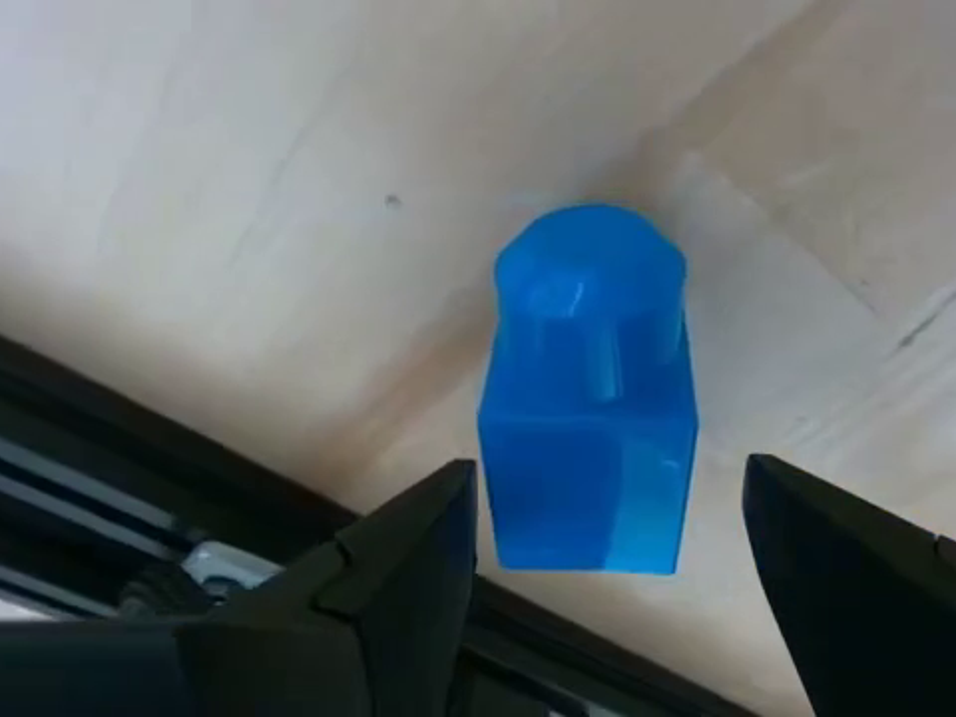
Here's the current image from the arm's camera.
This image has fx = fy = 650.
Give the sideways, vertical and forward/back distances from the fingertips to the blue brick located at (x=588, y=431). Use centimetres.
Answer:
left 0.4, up 1.4 and back 1.1
